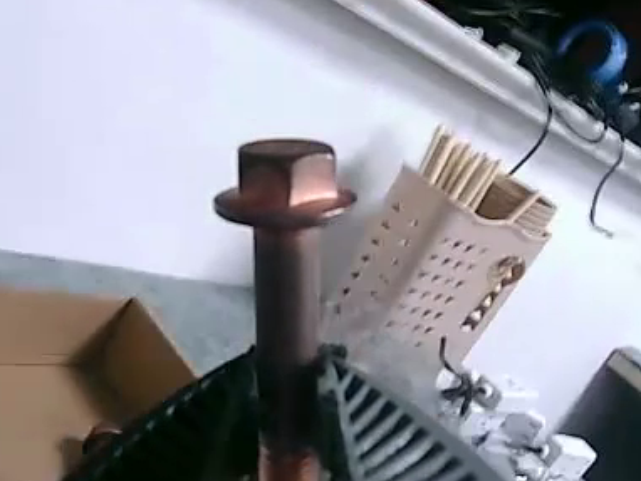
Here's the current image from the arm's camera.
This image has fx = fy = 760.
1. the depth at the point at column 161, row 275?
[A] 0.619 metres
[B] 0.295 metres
A
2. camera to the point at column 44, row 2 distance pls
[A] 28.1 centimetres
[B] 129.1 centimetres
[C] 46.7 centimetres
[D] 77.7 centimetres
C
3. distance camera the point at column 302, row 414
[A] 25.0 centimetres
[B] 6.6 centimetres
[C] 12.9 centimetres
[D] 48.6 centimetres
C
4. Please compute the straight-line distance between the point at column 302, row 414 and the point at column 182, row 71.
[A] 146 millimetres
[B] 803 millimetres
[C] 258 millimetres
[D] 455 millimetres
D
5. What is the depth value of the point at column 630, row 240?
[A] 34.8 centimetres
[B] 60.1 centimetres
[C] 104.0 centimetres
C
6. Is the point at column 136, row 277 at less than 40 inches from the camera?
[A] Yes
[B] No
A
